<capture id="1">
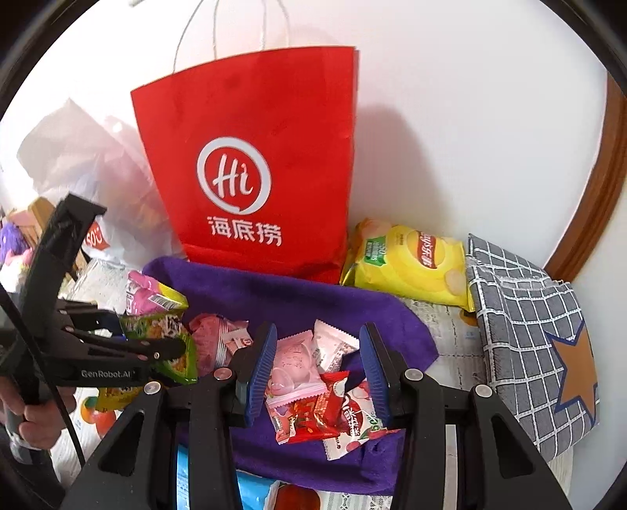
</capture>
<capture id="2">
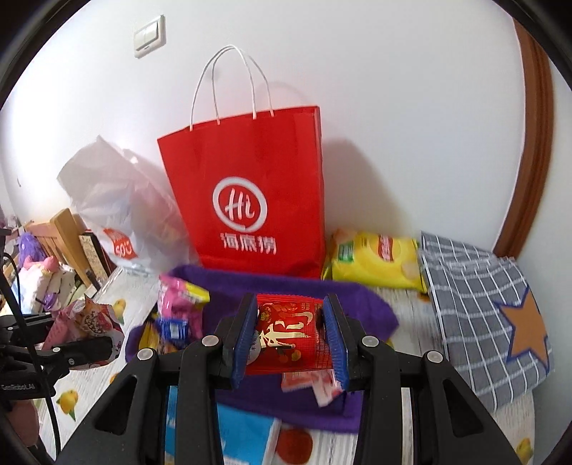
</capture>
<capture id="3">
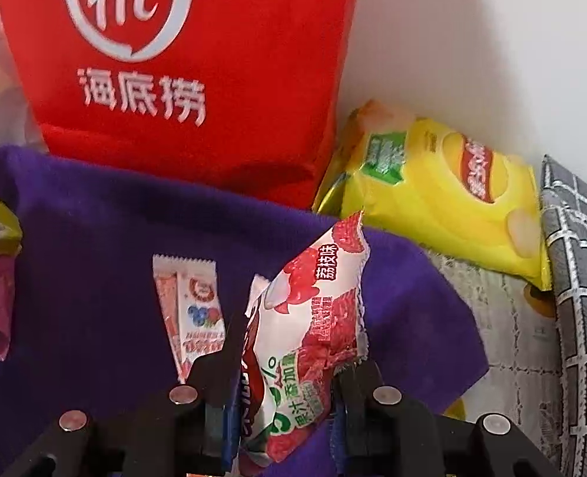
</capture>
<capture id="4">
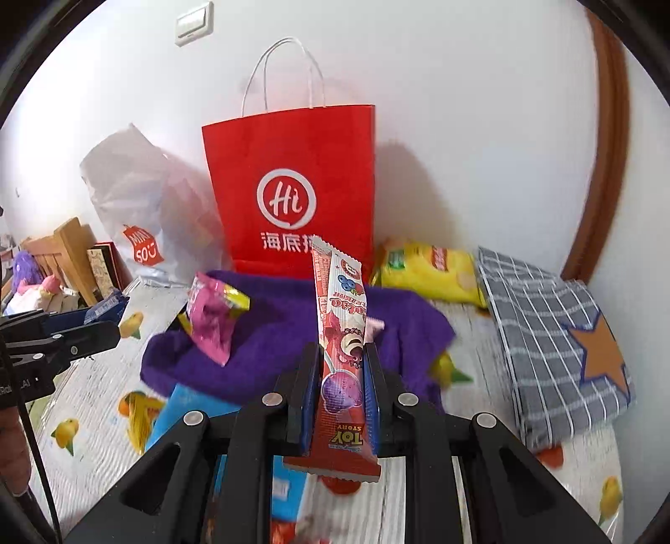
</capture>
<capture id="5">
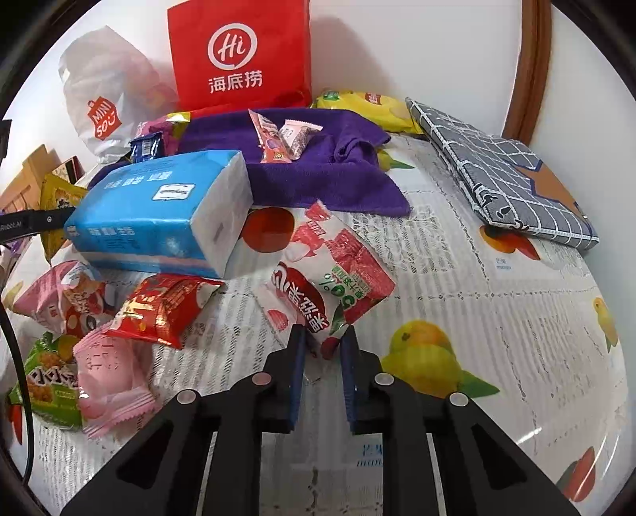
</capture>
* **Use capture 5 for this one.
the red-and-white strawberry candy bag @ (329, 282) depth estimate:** 10.6 centimetres
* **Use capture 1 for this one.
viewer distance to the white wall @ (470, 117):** 22.6 centimetres
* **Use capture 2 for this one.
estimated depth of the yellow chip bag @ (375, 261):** 34.4 centimetres
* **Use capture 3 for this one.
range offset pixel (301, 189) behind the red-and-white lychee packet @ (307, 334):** 13.2 centimetres
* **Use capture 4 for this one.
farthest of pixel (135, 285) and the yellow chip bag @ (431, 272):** Pixel (135, 285)
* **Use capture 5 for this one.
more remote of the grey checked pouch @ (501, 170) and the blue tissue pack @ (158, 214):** The grey checked pouch
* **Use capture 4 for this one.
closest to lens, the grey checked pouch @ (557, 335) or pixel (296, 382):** Pixel (296, 382)
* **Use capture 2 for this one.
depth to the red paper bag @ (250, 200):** 28.6 centimetres
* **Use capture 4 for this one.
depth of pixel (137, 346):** 30.8 centimetres
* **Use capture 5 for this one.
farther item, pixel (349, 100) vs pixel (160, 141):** Pixel (349, 100)
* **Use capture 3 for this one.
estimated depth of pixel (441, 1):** 21.3 centimetres
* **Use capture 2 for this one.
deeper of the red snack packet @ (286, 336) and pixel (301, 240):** Pixel (301, 240)
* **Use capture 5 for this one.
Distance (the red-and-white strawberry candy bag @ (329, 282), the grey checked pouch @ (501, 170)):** 31.6 centimetres
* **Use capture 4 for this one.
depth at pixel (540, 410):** 19.4 centimetres
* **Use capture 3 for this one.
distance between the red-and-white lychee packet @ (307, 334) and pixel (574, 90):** 32.3 centimetres
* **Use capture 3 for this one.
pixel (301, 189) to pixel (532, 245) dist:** 17.3 centimetres
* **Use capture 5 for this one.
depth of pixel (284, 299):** 12.4 centimetres
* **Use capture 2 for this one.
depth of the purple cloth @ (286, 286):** 34.1 centimetres
